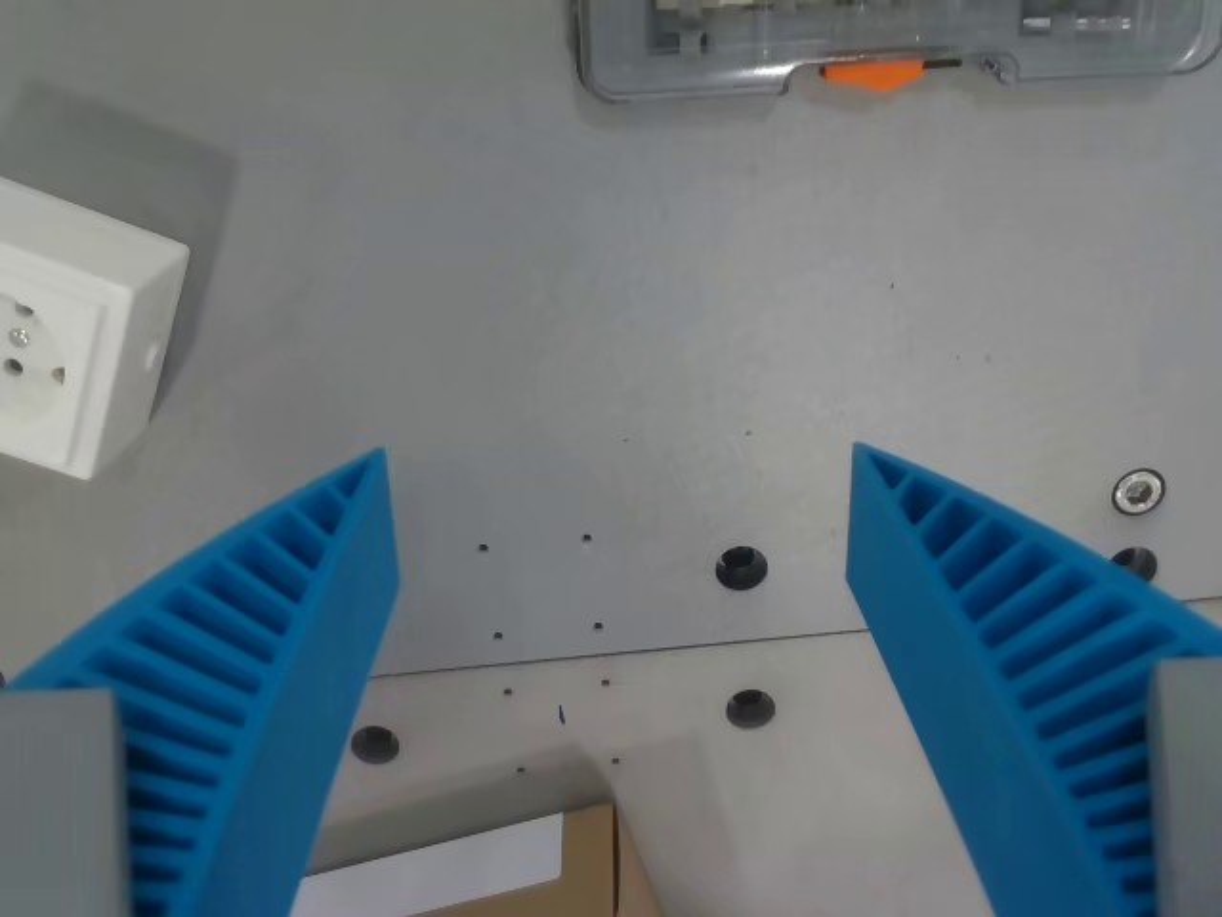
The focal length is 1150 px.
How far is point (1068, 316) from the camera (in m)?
0.36
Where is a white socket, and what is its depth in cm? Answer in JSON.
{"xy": [73, 325], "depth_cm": 30.8}
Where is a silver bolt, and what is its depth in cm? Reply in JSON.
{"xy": [1138, 491], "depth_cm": 39.1}
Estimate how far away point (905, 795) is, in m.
0.45
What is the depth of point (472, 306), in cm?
35.9
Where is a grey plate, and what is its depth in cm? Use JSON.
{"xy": [631, 306], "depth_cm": 36.0}
